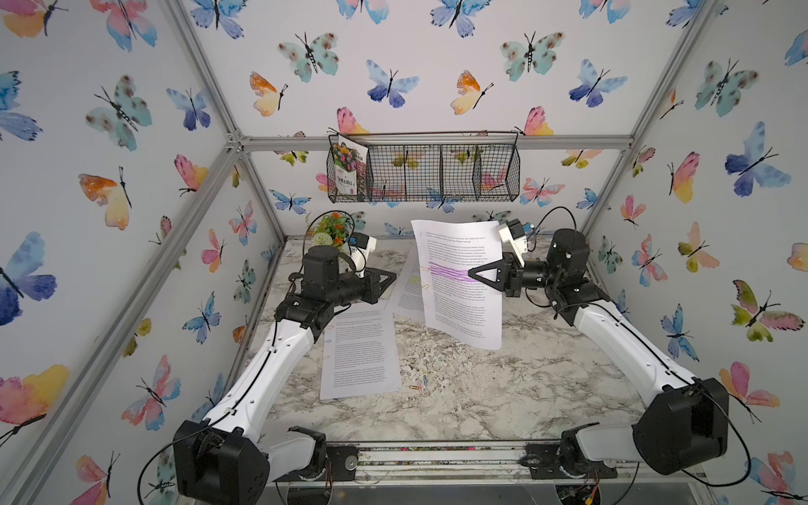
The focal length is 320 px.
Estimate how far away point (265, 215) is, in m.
1.146
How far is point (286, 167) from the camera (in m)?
1.026
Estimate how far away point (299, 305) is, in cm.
55.0
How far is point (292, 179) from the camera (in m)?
1.066
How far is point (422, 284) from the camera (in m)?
0.789
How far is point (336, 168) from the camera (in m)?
0.949
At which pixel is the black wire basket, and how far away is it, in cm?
(407, 167), 100.1 cm
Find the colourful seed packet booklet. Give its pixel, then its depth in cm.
(346, 162), 91.4 cm
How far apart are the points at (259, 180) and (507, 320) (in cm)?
93.3
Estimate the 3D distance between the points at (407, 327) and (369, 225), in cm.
45.3
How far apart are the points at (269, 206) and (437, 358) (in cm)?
79.2
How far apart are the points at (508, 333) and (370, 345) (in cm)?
42.6
